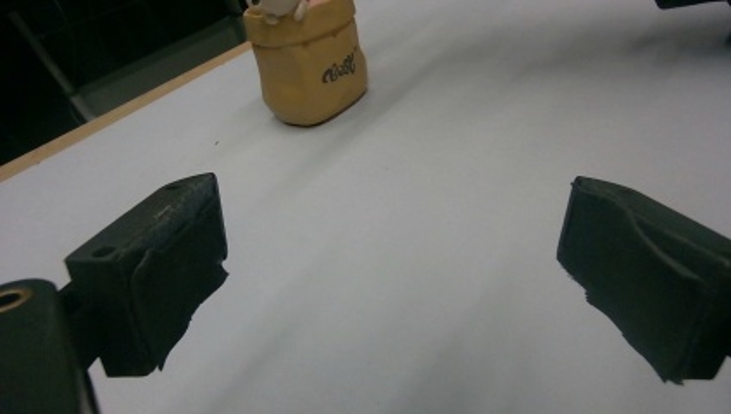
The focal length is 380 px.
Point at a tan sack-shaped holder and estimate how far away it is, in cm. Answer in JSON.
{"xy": [311, 59], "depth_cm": 25.0}
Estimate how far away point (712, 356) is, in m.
0.061
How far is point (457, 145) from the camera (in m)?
0.233
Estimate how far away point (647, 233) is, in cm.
6.8
